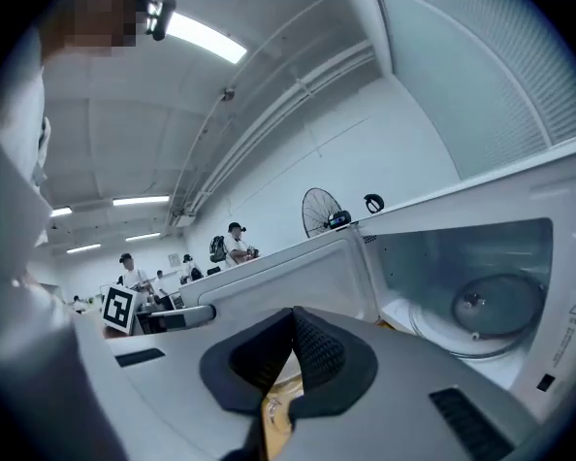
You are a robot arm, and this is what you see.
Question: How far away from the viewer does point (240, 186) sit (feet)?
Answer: Approximately 10.0 feet.

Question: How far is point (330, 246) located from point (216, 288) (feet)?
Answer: That's roughly 0.7 feet.

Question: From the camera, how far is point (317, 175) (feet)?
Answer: Estimated at 6.5 feet.

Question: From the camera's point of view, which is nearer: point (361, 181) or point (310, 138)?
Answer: Point (361, 181), by the look of it.

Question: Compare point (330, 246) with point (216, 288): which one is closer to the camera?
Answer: The nearer one is point (216, 288).

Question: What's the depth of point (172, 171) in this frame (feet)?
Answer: I'd say 8.5 feet.

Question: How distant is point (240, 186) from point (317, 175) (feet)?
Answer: Just about 5.9 feet.

